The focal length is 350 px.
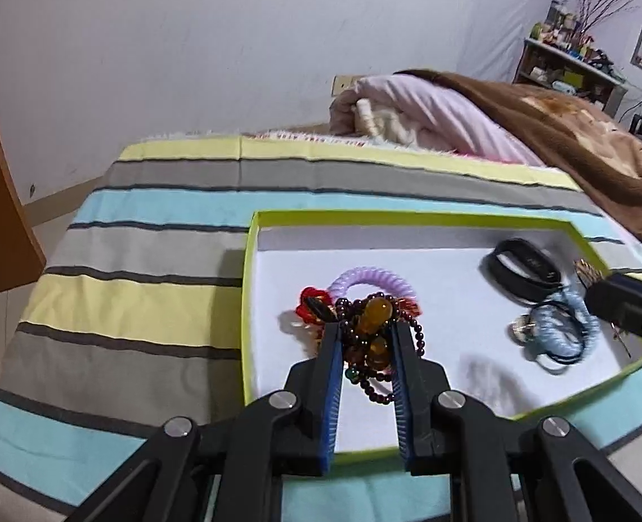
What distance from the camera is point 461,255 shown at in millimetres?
253

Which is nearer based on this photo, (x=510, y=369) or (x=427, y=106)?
(x=510, y=369)

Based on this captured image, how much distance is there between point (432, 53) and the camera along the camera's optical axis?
141.9 centimetres

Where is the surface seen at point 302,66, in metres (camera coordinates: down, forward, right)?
(-0.735, 1.168, -0.090)

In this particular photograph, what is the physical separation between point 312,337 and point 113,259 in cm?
15.2

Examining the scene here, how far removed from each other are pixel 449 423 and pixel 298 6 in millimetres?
1308

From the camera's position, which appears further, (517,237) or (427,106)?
(427,106)

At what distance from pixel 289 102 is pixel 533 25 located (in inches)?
72.77

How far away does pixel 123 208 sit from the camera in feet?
0.84

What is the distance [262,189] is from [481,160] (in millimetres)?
274

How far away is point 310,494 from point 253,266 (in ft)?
0.43

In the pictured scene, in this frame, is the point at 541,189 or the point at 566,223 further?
the point at 541,189

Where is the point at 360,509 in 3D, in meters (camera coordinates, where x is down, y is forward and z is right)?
(0.114, 0.128, 0.014)

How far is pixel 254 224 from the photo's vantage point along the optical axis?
21.4 centimetres

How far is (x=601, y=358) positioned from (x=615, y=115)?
2.56 m

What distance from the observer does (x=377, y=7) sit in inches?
43.84

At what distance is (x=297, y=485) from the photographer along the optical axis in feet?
0.44

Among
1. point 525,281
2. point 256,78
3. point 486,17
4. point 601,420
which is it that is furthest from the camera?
point 486,17

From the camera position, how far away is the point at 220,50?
0.97 metres

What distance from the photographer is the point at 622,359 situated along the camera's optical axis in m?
0.19

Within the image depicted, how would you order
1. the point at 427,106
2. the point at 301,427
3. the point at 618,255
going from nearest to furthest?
the point at 301,427, the point at 618,255, the point at 427,106

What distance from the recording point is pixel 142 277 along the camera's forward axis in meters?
0.21

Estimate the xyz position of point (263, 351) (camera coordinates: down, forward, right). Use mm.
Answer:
(49, 183, -32)
